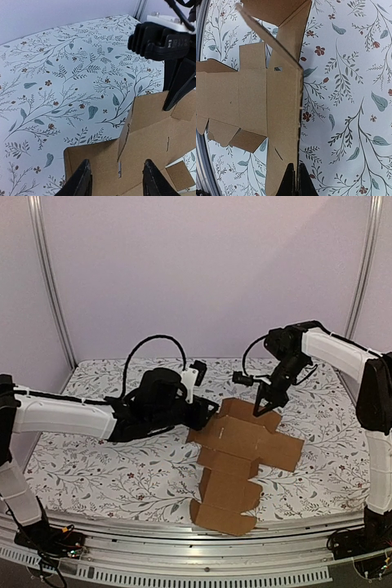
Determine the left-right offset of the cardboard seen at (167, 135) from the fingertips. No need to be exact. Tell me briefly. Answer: 8 cm to the right to line up with the cardboard seen at (167, 135).
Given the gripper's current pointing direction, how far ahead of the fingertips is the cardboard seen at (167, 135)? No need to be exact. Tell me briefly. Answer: I'd say 11 cm.
